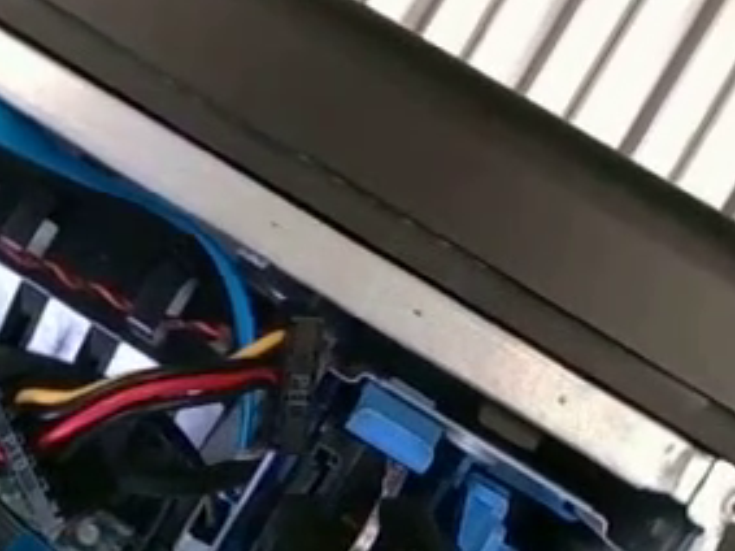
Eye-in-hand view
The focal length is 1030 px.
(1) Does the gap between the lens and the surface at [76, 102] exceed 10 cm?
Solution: yes
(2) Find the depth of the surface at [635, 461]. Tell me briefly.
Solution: The depth of the surface at [635, 461] is 17.5 cm.
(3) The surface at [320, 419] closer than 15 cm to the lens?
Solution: no
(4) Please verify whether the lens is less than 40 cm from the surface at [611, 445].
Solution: yes
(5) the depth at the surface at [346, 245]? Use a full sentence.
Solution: The camera's distance to the surface at [346, 245] comes out to 17.5 cm.
